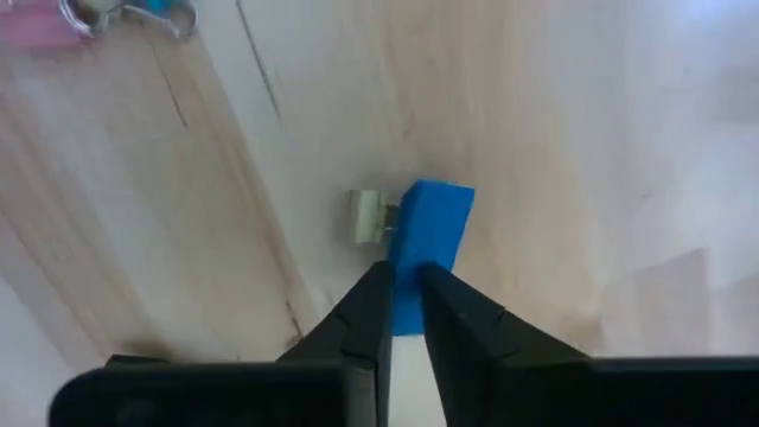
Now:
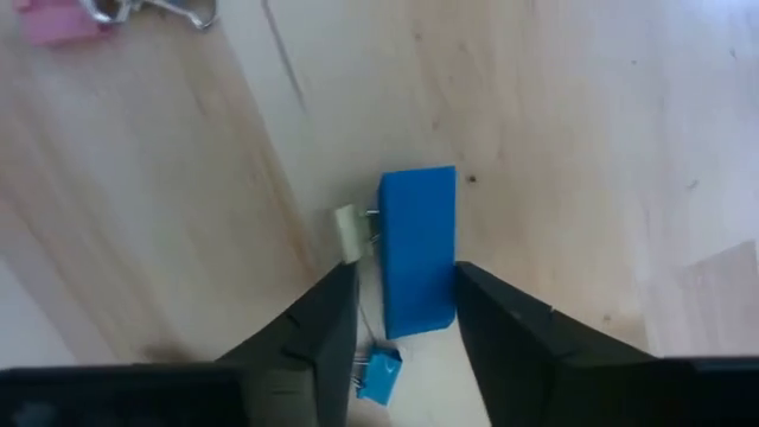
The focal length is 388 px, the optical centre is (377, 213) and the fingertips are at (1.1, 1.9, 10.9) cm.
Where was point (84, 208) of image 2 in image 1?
[73, 208]
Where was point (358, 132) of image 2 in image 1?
[332, 139]
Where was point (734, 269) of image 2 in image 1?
[683, 276]
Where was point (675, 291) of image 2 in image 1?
[630, 295]
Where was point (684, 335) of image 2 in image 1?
[636, 336]
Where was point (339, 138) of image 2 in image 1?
[314, 145]
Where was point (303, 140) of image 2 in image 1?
[280, 147]
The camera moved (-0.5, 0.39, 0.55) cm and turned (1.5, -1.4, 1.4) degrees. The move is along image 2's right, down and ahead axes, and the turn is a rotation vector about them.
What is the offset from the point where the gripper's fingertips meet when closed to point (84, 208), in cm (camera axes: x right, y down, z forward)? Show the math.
In image 1: (73, 208)
Lens distortion: small
With the camera's turn undone = (73, 208) rotated by (-1.5, 1.4, -1.4) degrees = (88, 225)
Parallax in y = 225 − 208 = 17 px
Pixels from centre = 225 − 213 = 12 px
Depth = (focal length × move down − pixels from centre × move ahead) ÷ parallax = (388 × 0.39 − 12 × 0.55) ÷ 17 = (151.32 − 6.6) ÷ 17 = 144.72 ÷ 17 = 8.5 cm
Right of the camera = (x − centre x) × depth ÷ focal length = (84 − 377) × 8.5 ÷ 388 = -6.4 cm
Down from the camera = (y − centre y) × depth ÷ focal length = (208 − 213) × 8.5 ÷ 388 = -0.1 cm
Offset = (right, down, depth) − fingertips = (-6.4, -0.1, 8.5) − (1.1, 1.9, 10.9) = (-7.5, -2.0, -2.4) cm
If I closed now, would that point be between the fingertips? no
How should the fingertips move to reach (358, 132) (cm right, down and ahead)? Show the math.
In image 1: (332, 139)
Lens distortion: small
With the camera's turn undone = (332, 139) rotated by (-1.5, 1.4, -1.4) degrees = (340, 151)
Parallax in y = 151 − 132 = 19 px
Pixels from centre = 151 − 213 = -62 px
Depth = (focal length × move down − pixels from centre × move ahead) ÷ parallax = (388 × 0.39 − (-62) × 0.55) ÷ 19 = (151.32 − (-34.1)) ÷ 19 = 185.42 ÷ 19 = 9.8 cm
Right of the camera = (x − centre x) × depth ÷ focal length = (358 − 377) × 9.8 ÷ 388 = -0.5 cm
Down from the camera = (y − centre y) × depth ÷ focal length = (132 − 213) × 9.8 ÷ 388 = -2.0 cm
Offset = (right, down, depth) − fingertips = (-0.5, -2.0, 9.8) − (1.1, 1.9, 10.9) = (-1.6, -3.9, -1.1) cm
If I closed now, would that point be between the fingertips? no
